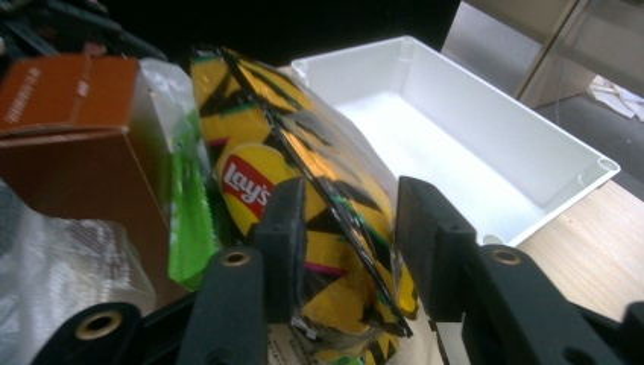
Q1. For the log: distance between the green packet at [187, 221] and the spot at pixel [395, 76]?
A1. 39.6 centimeters

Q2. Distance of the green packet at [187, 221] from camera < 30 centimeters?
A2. Yes

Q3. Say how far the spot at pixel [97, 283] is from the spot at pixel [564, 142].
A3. 40.0 centimeters

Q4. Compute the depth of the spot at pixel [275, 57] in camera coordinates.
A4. 137.0 centimeters

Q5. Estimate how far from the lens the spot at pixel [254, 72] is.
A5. 15.0 centimeters

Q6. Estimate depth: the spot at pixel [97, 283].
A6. 14.1 centimeters

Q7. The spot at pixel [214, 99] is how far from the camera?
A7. 15.7 centimeters

